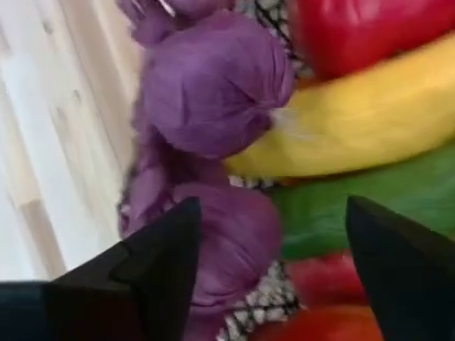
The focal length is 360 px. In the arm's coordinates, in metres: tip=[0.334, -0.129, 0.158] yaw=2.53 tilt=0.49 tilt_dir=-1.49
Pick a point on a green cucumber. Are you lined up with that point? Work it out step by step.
Green cucumber: pixel (402, 187)
Going straight down, the gripper lands at: (302, 195)
Offset right in the image: about 0.042 m
Offset up in the image: about 0.005 m
Image right, in the arm's axes = (cos(yaw), sin(yaw)) = (cos(2.53), sin(2.53)) = (-0.819, 0.574)
Image up, in the arm's axes = (-sin(yaw), cos(yaw)) = (-0.574, -0.819)
Move = offset right * image right + offset up * image up = 0.042 * (-0.819, 0.574) + 0.005 * (-0.574, -0.819) = (-0.037, 0.020) m
Goal = tip + move = (0.334, -0.129) + (-0.037, 0.020) = (0.297, -0.109) m
Distance to move = sqrt((-0.037)^2 + 0.020^2) = 0.042 m
Lined up (within 0.02 m)? 0.042 >= 0.02, so no
